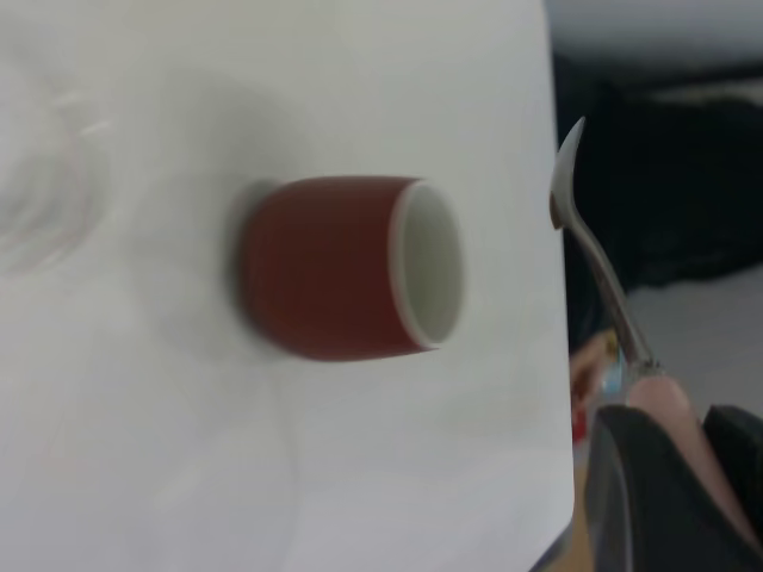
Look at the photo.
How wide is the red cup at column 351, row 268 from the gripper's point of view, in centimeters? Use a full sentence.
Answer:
Side to side, the width of the red cup at column 351, row 268 is about 10.9 centimeters.
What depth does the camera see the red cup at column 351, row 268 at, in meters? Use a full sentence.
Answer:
The distance from the camera to the red cup at column 351, row 268 is 0.312 meters.
